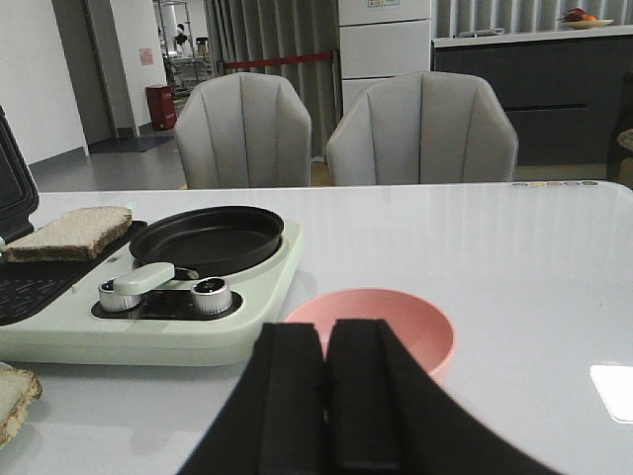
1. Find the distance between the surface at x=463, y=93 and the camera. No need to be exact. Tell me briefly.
Roughly 127 cm from the viewpoint.
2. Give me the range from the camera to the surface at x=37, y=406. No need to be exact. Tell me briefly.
About 40 cm.
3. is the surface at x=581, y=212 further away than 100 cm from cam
Nope
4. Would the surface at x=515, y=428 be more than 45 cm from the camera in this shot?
Nope
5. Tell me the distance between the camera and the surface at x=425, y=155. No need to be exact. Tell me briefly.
Close to 133 cm.
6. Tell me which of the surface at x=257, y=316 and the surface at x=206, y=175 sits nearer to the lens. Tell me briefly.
The surface at x=257, y=316, I think.
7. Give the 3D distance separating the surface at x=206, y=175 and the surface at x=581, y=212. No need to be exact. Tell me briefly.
approx 134 cm
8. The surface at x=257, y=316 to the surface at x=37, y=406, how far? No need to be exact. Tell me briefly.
~20 cm
